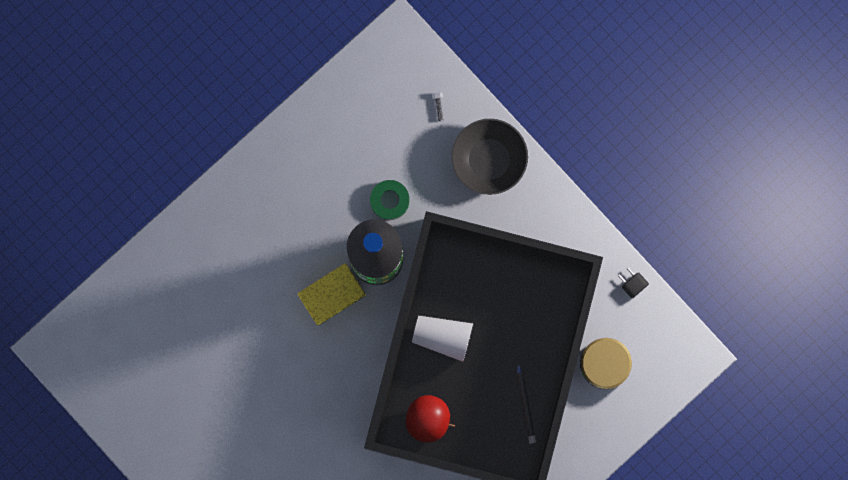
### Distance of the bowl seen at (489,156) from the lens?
4.92 metres.

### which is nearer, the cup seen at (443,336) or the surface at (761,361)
The cup seen at (443,336).

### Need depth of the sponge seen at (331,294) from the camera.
4.87 metres.

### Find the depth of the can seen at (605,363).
4.86 metres.

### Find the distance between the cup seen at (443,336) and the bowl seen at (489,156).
0.32 metres.

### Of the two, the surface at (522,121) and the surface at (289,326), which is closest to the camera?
The surface at (289,326).

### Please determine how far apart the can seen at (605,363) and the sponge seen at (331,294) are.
0.47 metres.

